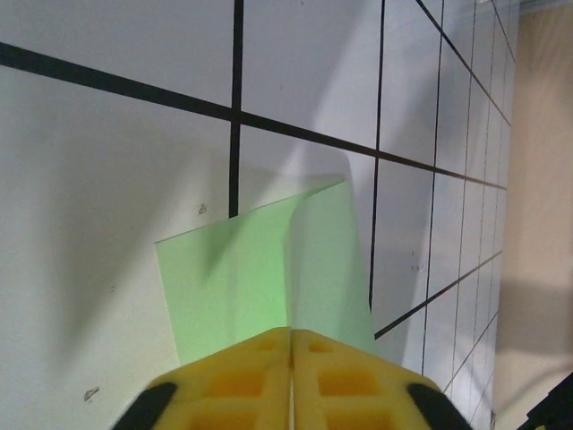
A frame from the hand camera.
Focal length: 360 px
1. How far back from the lens is the curled sheet at pixel x=281, y=264, in inches?
5
